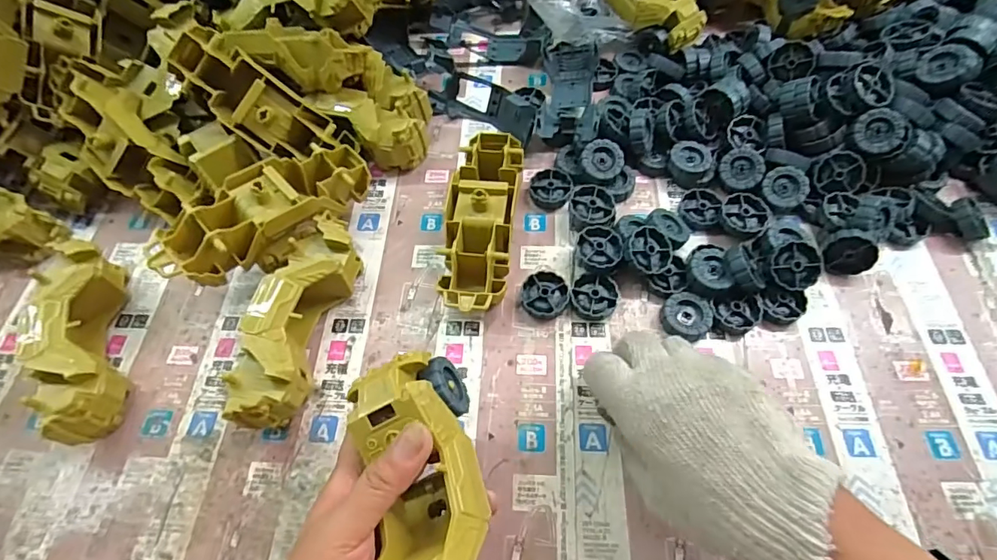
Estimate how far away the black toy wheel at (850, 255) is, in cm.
41.5
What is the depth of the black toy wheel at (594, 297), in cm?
40.8
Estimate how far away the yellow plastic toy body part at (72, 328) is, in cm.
39.4
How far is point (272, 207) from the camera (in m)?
0.386
